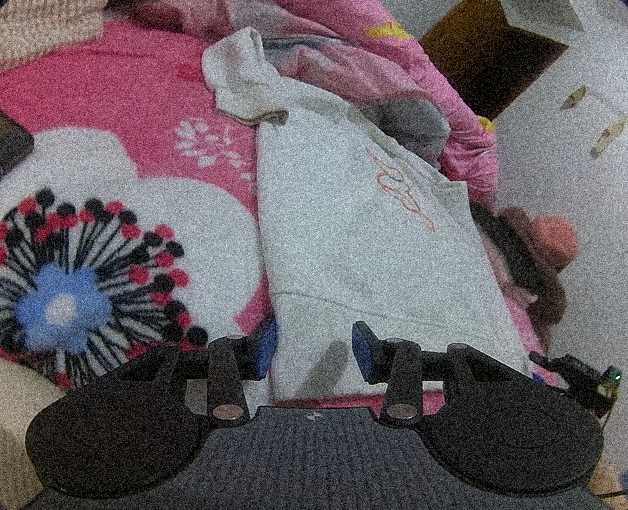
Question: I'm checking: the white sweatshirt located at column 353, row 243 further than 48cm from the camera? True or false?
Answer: False.

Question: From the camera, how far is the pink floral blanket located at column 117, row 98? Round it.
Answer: About 17cm.

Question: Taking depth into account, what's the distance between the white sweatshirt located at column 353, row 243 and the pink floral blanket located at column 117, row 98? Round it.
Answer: About 24cm.

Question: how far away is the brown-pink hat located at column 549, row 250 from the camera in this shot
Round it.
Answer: About 71cm.

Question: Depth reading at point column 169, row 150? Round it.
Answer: About 18cm.

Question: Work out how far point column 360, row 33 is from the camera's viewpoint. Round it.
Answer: About 46cm.

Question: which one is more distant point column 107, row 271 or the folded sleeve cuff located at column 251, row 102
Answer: The folded sleeve cuff located at column 251, row 102.

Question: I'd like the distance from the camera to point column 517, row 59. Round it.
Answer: About 174cm.

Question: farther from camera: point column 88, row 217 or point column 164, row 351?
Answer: Point column 88, row 217.

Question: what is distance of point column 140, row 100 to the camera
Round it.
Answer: About 19cm.

